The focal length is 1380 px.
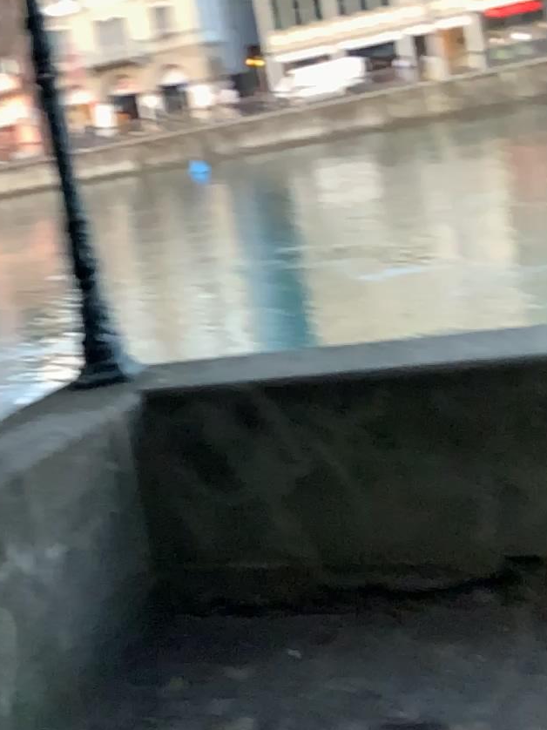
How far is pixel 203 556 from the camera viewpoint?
4540 millimetres

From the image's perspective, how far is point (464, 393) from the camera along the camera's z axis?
4096 mm

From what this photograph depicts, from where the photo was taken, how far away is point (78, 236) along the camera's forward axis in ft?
15.3

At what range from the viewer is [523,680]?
145 inches

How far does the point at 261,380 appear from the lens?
14.3 ft

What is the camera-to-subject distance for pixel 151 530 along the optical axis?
455 centimetres

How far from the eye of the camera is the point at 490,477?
13.5 ft

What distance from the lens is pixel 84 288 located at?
4685 mm
